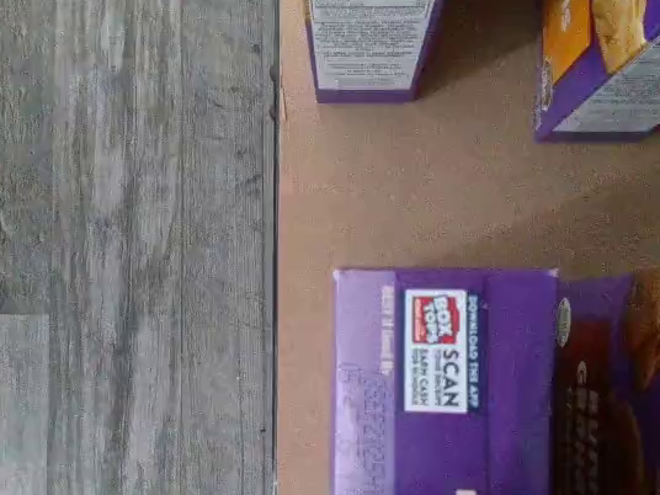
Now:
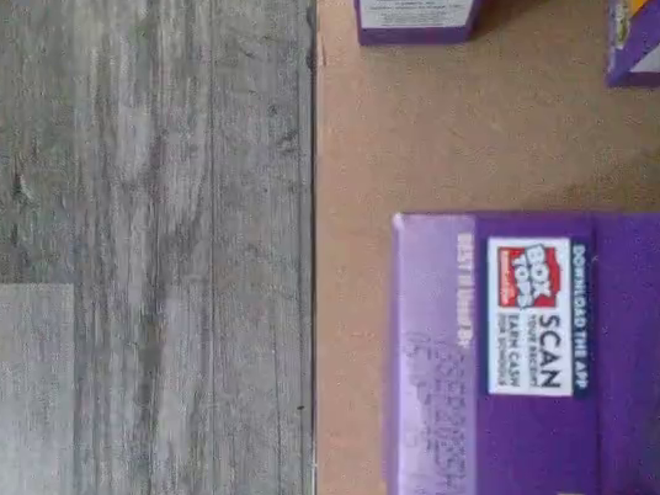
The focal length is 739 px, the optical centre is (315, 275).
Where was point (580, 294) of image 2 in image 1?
[474, 334]
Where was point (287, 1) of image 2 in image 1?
[253, 57]
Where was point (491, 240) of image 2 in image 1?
[408, 291]
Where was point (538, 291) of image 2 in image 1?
[442, 331]
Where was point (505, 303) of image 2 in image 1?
[417, 340]
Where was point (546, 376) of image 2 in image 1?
[447, 397]
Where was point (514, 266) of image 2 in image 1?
[424, 311]
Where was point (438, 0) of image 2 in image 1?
[385, 69]
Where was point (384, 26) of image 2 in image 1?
[338, 88]
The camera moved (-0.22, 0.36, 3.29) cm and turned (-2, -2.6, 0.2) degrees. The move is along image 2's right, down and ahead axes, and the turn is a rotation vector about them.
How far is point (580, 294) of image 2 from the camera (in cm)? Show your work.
In image 1: (474, 334)
Lens distortion: small
With the camera's turn undone = (474, 334) rotated by (2, 2.6, -0.2) degrees = (509, 308)
Disparity in x = 509 - 580 = -71 px
Pixels from centre = 509 - 315 = 194 px
Depth = (focal length * move right - pixels from centre * move ahead) / disparity = (739 * (-0.22) - 194 * 3.29) / (-71) = (-162.58 - 638.26) / (-71) = -800.84 / (-71) = 11.3 cm
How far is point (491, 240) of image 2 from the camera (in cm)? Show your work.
In image 1: (408, 291)
Lens distortion: small
With the camera's turn undone = (408, 291) rotated by (2, 2.6, -0.2) degrees = (442, 265)
Disparity in x = 442 - 491 = -49 px
Pixels from centre = 442 - 315 = 127 px
Depth = (focal length * move right - pixels from centre * move ahead) / disparity = (739 * (-0.22) - 127 * 3.29) / (-49) = (-162.58 - 417.83) / (-49) = -580.41 / (-49) = 11.8 cm
